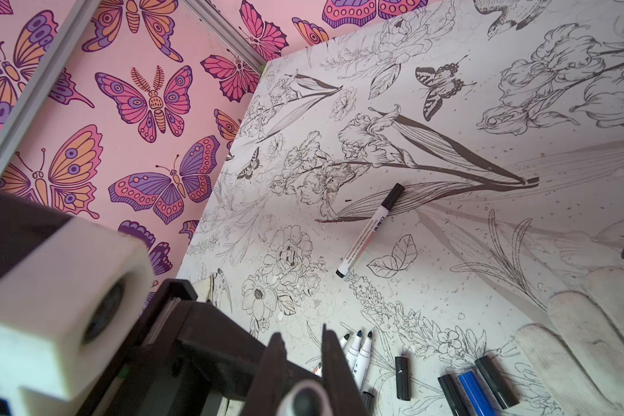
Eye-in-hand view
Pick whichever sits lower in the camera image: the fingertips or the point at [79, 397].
the point at [79, 397]
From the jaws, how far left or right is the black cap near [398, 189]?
5in to the right
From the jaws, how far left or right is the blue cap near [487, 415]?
6in to the right
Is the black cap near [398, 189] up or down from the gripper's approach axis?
down
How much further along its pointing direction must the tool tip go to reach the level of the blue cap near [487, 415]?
2in
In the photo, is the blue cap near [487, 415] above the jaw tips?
no
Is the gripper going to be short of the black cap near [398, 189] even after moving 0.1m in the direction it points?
yes
